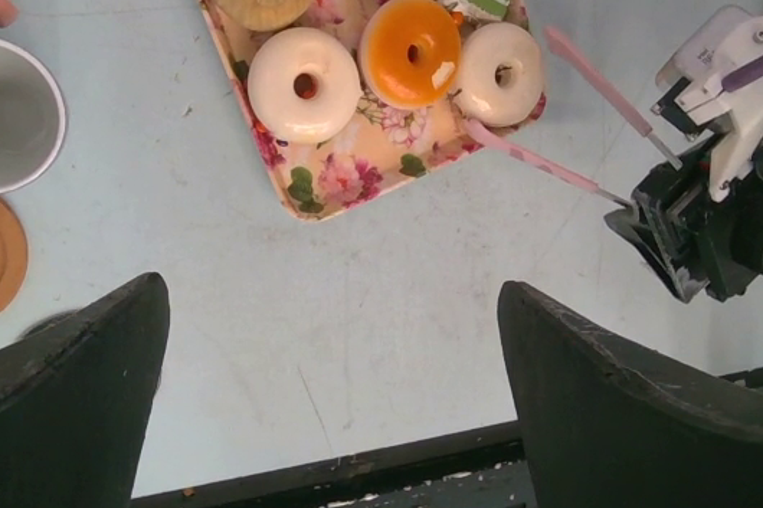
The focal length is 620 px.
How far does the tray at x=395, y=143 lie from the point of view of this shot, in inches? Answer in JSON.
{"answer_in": 16.8}
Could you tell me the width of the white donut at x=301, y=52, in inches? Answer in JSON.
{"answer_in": 2.6}
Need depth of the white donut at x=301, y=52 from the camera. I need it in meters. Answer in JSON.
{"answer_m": 0.362}
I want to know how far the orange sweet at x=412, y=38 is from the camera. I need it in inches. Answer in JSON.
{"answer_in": 15.1}
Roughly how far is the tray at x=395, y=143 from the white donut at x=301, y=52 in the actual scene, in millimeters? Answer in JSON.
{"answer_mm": 99}
